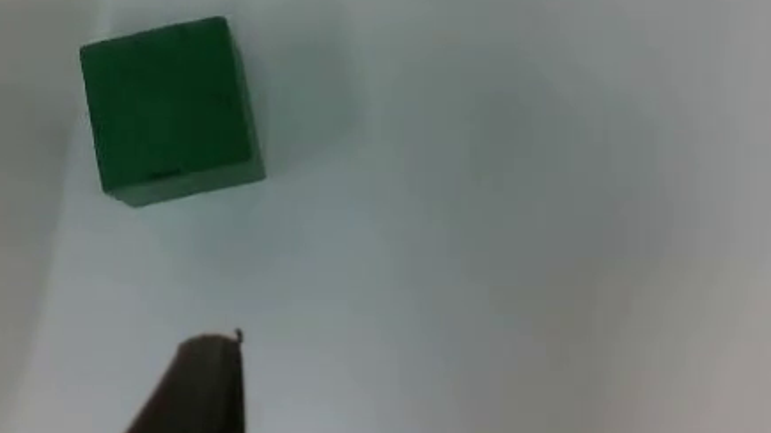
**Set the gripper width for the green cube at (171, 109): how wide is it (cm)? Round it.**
around 5 centimeters

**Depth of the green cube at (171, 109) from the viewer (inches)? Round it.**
around 13 inches

